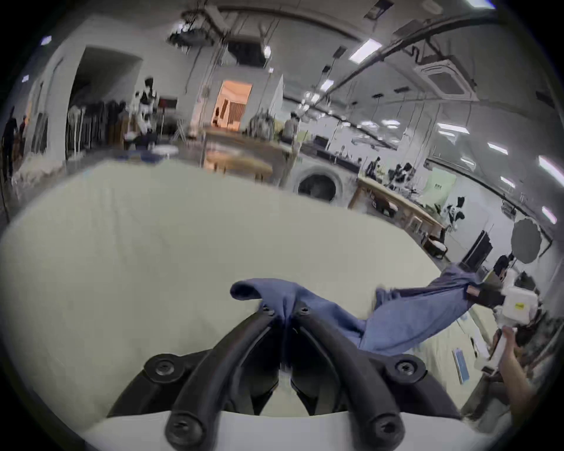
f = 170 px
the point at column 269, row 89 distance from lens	456.6 centimetres
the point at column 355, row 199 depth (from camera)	157.8 centimetres
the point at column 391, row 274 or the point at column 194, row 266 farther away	the point at column 391, row 274
